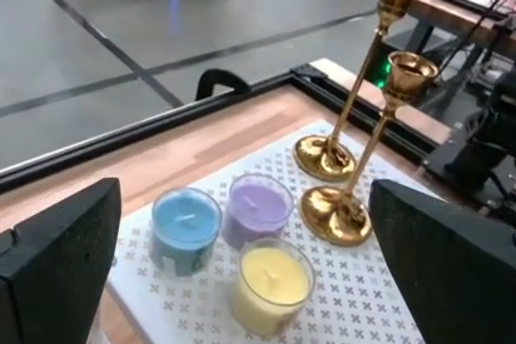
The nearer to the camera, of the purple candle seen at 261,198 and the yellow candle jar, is the yellow candle jar.
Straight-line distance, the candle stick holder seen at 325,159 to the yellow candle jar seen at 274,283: 0.187 meters.
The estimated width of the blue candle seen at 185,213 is 0.046 meters.
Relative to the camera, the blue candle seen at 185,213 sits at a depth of 0.299 meters.
